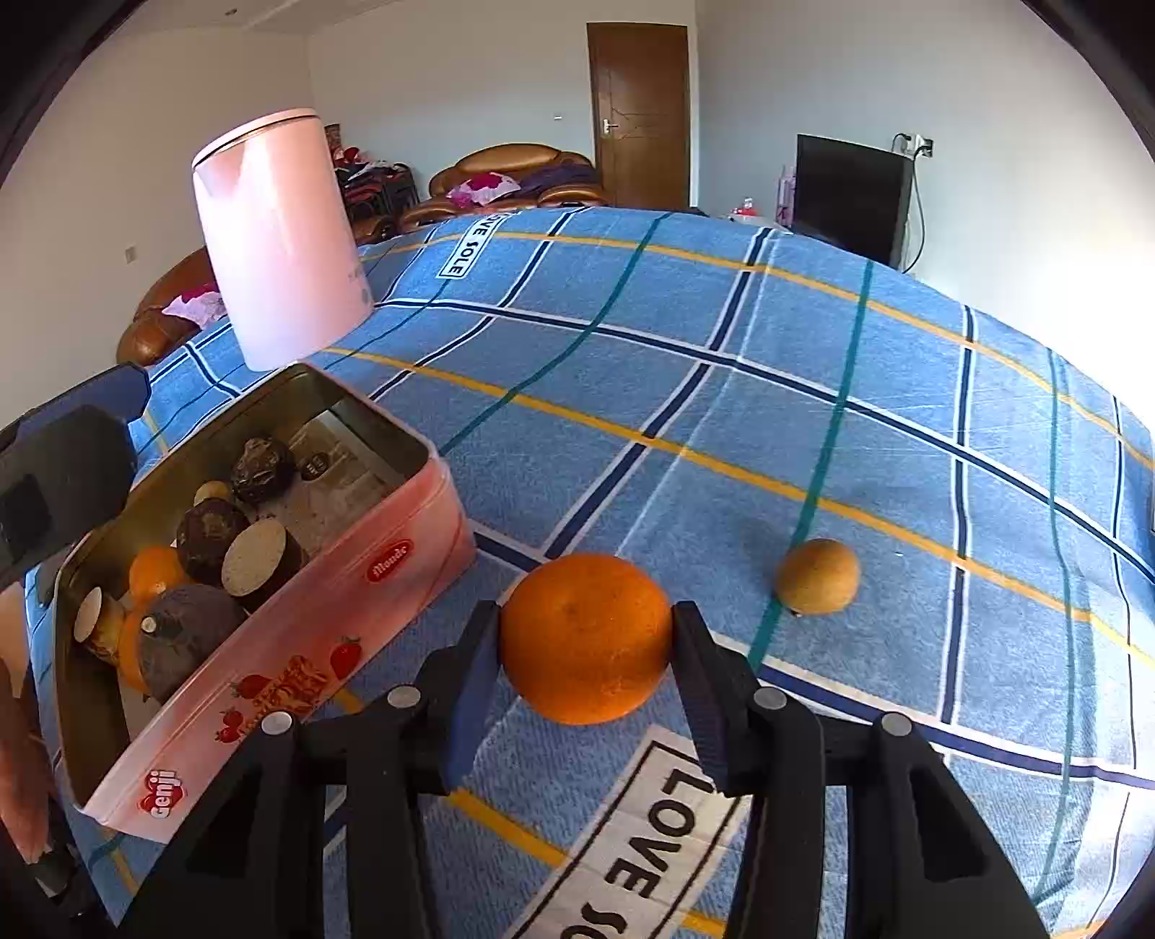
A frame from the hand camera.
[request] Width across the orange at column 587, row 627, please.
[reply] Approx. 42 mm.
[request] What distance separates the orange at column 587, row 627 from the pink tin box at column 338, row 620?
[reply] Approx. 76 mm.
